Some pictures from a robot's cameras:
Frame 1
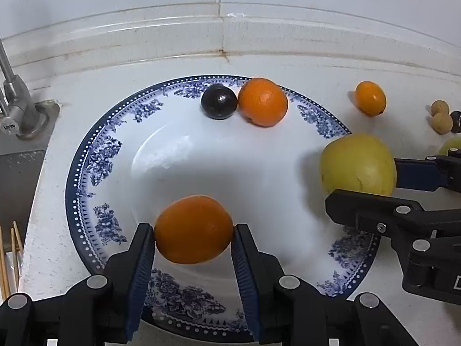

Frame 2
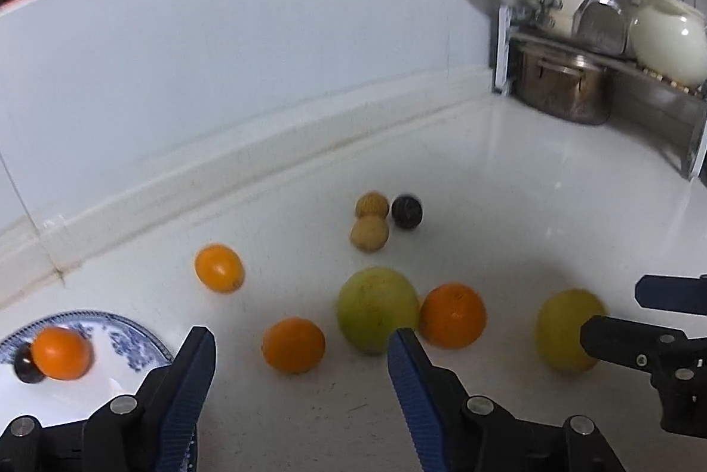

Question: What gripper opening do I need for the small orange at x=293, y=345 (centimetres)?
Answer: 3.5 cm

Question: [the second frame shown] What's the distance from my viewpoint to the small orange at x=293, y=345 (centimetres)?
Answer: 19.1 cm

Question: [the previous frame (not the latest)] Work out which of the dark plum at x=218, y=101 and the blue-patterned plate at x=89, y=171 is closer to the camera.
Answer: the blue-patterned plate

